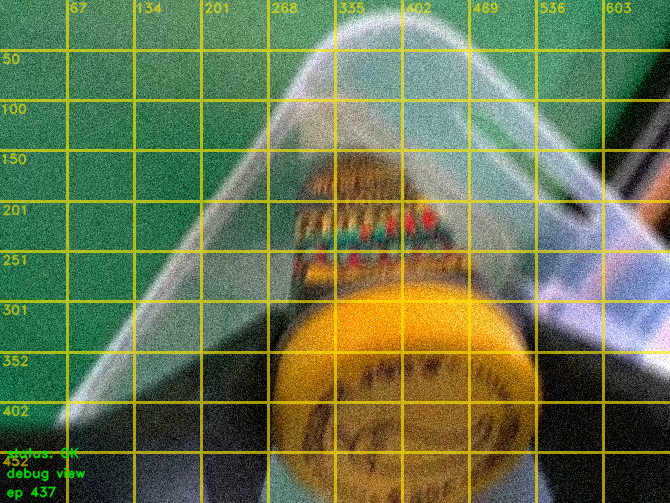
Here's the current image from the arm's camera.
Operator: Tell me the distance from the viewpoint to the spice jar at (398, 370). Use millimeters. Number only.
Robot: 71
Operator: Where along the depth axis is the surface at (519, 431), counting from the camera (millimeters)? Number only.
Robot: 78
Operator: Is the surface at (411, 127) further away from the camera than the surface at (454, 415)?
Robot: Yes.
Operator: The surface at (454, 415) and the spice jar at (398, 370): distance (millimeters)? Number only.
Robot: 14
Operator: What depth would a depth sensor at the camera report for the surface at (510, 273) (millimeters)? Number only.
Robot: 220
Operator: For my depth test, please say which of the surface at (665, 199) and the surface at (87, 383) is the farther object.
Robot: surface at (665, 199)
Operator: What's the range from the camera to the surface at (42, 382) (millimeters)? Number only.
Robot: 188
